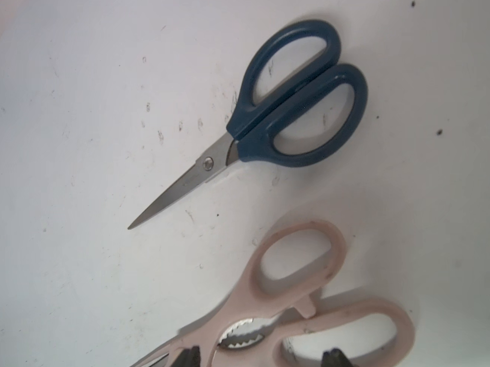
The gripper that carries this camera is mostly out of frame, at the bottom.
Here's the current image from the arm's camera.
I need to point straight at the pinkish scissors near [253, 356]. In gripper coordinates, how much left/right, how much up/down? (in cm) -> left: 0.2 centimeters; down: 3.6 centimeters
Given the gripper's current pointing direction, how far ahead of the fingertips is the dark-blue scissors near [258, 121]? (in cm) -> 8.1 centimeters
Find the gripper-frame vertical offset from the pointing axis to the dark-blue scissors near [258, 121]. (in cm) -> up: 7.0 centimeters
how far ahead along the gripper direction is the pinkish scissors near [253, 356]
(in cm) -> 2.9 centimeters
